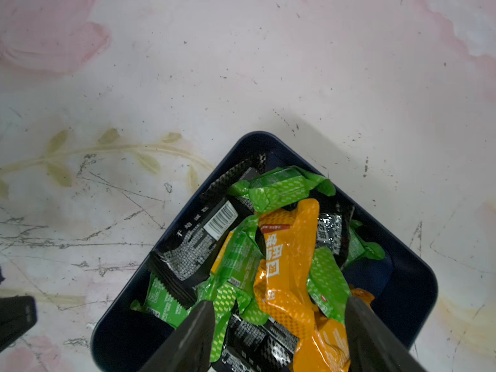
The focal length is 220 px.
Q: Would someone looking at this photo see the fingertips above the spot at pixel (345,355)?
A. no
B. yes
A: B. yes
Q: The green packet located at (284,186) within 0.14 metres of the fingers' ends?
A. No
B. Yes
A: B. Yes
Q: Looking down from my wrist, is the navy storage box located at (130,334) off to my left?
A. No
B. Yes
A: B. Yes
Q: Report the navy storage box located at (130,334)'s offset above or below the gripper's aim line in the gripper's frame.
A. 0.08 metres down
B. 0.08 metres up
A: A. 0.08 metres down
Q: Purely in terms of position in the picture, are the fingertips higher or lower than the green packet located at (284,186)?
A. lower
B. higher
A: A. lower
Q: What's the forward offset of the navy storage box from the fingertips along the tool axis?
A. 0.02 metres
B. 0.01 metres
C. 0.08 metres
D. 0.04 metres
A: D. 0.04 metres
